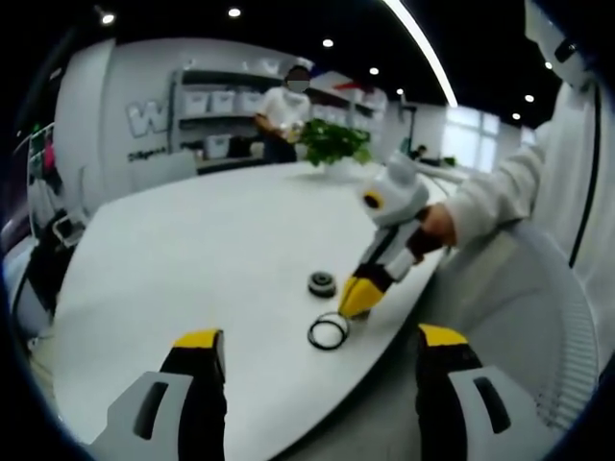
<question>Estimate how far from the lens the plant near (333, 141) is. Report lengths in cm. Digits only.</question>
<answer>85.6</answer>
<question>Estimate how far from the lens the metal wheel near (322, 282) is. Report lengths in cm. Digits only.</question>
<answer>28.9</answer>
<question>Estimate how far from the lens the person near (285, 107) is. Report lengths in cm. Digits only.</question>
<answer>150.5</answer>
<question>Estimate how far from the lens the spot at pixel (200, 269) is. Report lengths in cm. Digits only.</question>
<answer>31.9</answer>
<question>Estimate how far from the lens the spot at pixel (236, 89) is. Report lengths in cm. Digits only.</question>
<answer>206.7</answer>
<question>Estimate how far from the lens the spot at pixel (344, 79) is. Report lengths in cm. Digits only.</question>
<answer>331.2</answer>
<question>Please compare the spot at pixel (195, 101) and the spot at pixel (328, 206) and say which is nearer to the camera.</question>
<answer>spot at pixel (328, 206)</answer>
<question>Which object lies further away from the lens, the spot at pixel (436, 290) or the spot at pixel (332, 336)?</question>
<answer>spot at pixel (436, 290)</answer>
